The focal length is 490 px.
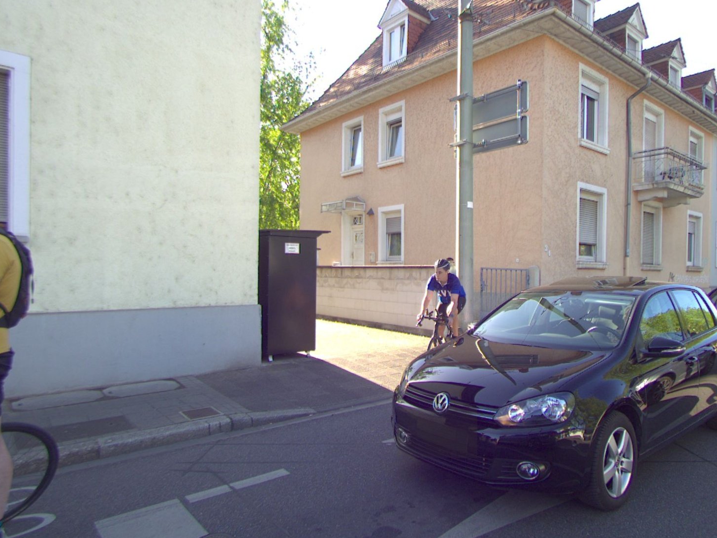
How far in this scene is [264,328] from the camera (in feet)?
24.7

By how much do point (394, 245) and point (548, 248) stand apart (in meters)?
6.08

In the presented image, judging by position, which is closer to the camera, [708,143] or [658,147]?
[658,147]

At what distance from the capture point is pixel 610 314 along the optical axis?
564 centimetres

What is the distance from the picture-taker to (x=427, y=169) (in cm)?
1507

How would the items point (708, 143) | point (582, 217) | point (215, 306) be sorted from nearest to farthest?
1. point (215, 306)
2. point (582, 217)
3. point (708, 143)

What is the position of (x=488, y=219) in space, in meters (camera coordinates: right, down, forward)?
(3.57, -1.29, 13.24)

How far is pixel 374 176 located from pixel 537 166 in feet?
21.0

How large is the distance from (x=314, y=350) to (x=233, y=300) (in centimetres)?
186

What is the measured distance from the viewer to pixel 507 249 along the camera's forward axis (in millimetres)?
12775

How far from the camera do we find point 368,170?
1739 centimetres

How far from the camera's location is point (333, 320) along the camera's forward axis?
42.0 feet

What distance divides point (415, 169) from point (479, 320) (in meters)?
11.4

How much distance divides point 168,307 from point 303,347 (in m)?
2.15

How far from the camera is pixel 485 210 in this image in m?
13.3

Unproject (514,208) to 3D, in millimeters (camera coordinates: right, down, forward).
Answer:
(4072, -1513, 12588)

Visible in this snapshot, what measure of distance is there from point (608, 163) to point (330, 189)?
32.7 ft

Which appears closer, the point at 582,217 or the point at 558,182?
the point at 558,182

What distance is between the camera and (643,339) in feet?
13.9

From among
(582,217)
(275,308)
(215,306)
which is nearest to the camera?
(215,306)

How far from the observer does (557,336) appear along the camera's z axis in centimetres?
520

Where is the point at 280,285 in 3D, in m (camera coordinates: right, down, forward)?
(-1.19, 0.24, 7.54)

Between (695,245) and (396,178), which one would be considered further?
(695,245)
